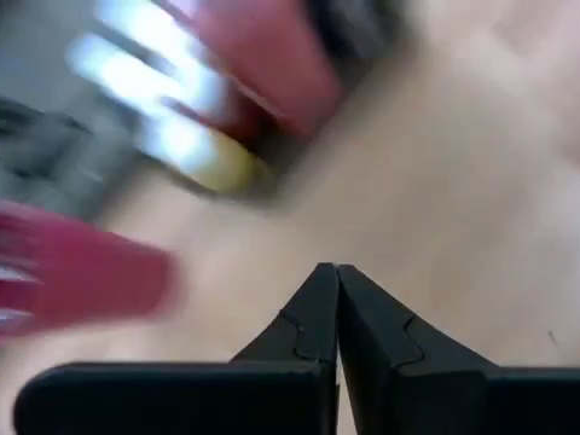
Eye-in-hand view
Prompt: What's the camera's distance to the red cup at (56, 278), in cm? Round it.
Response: 22 centimeters

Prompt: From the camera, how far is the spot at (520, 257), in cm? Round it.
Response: 22 centimeters

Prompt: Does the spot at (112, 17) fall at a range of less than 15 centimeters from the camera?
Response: nope

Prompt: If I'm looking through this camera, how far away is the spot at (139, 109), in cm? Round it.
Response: 22 centimeters

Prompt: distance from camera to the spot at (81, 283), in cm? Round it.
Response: 23 centimeters

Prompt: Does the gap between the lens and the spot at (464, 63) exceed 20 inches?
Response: nope

